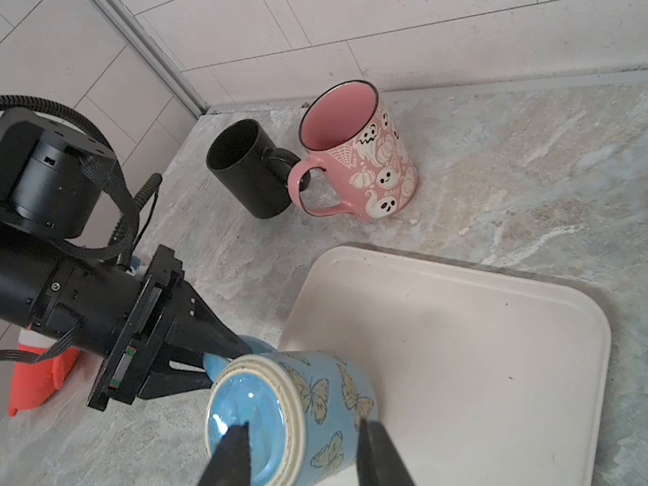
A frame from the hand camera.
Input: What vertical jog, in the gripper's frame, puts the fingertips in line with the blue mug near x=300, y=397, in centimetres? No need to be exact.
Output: Down 14 cm
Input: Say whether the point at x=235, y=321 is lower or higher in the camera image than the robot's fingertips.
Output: Higher
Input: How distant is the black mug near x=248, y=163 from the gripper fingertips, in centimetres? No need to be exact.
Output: Approx. 44 cm
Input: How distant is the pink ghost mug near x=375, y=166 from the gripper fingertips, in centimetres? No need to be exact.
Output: Approx. 35 cm
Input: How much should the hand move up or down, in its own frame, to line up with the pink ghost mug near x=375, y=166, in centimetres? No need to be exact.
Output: Down 9 cm
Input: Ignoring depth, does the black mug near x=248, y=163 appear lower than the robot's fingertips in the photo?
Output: No
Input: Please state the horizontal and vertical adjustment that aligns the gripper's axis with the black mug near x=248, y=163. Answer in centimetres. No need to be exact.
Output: Left 7 cm, down 12 cm
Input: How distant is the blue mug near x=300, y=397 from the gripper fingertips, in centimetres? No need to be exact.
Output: Approx. 19 cm
